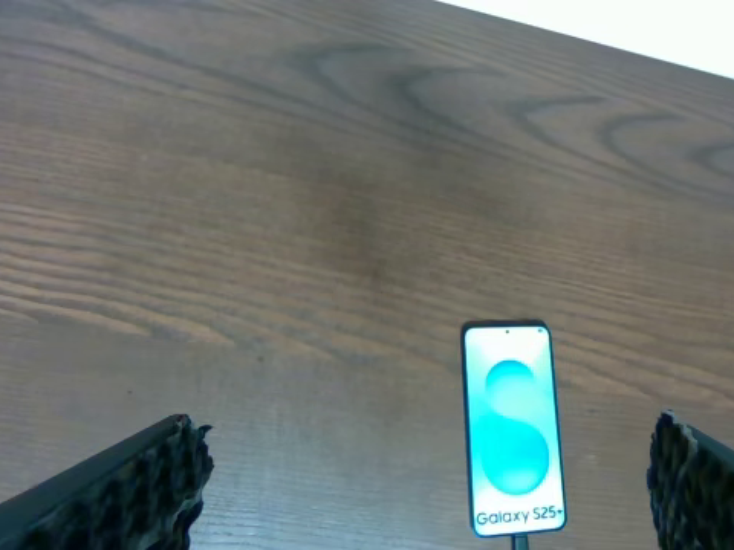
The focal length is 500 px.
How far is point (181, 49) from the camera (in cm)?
41.2
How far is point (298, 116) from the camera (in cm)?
41.9
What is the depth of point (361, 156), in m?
0.423
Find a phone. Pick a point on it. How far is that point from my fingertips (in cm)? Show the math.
Where the fingertips would meet: pixel (428, 450), depth ≈ 9.5 cm
Phone: pixel (516, 483), depth ≈ 37.9 cm
Forward = object depth − fingertip depth = 37.9 − 9.5 = 28.4 cm
Right of the fingertips ≈ 6.4 cm
Down from the fingertips ≈ 12.6 cm
Straight-line distance = √(forward² + right² + down²) = √(28.4² + 6.4² + 12.6²) = 31.7 cm
